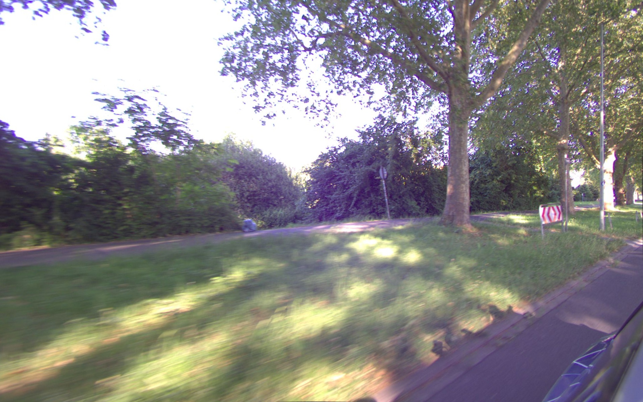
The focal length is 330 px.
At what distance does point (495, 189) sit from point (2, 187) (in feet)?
97.4

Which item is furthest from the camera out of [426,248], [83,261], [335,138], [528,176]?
[528,176]

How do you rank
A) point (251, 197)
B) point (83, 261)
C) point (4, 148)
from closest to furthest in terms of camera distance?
point (83, 261) → point (4, 148) → point (251, 197)

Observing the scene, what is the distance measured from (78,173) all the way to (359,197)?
1444cm

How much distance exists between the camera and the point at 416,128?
79.3 ft

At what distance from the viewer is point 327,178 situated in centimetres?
2166

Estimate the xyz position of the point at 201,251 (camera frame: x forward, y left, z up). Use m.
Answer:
(6.44, 2.25, -1.01)

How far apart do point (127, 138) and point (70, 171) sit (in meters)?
2.58

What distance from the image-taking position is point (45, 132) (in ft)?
34.3

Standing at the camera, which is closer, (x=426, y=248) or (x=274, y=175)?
(x=426, y=248)

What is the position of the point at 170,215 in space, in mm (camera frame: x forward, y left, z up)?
(10343, 4547, -541)

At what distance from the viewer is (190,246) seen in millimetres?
7284

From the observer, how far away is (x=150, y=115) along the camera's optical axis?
11309 mm

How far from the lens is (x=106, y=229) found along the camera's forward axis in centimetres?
898

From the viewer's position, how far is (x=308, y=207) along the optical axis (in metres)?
20.8

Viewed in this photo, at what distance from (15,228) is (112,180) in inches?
101

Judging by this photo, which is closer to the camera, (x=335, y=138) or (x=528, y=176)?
(x=335, y=138)

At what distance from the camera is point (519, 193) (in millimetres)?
30469

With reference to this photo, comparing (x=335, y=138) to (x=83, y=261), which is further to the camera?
(x=335, y=138)

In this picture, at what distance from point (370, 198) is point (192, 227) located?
39.1 ft

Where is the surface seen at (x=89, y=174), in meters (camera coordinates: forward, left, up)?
(9.20, 6.29, 0.60)

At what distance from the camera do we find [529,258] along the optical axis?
6.92 meters

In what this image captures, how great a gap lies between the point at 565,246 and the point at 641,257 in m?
1.95
